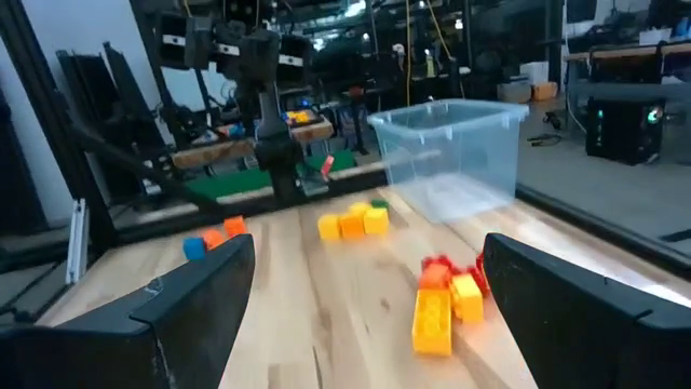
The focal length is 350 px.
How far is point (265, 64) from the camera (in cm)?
41.6
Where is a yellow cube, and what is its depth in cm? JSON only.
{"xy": [375, 219], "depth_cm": 53.7}
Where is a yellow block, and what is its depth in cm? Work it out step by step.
Position in the image: (466, 295)
Edges: (463, 274), (470, 322)
Apparent size = √((470 - 463)² + (322 - 274)²) = 49 px
Real size ≈ 4.5 cm
Distance from the camera = focal length · real size / apparent size = 350 · 4.5 / 49 = 32.1 cm
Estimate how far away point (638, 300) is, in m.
0.066
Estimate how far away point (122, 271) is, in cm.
57.8
